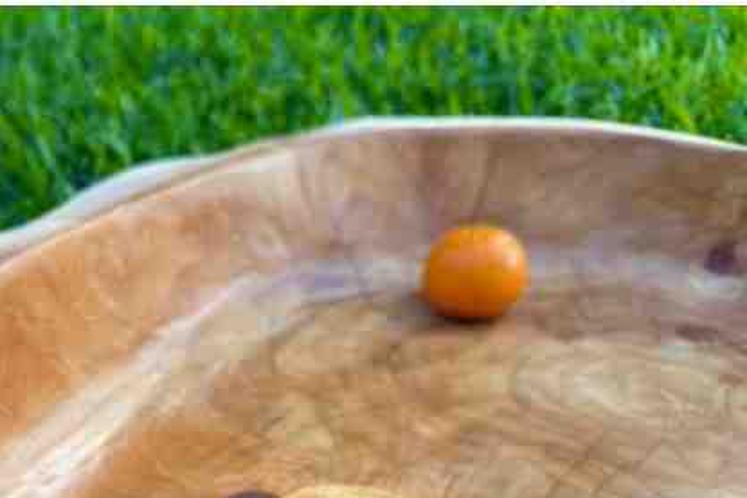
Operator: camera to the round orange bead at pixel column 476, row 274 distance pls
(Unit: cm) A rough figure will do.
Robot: 71 cm
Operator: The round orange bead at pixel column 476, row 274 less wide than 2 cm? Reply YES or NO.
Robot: NO
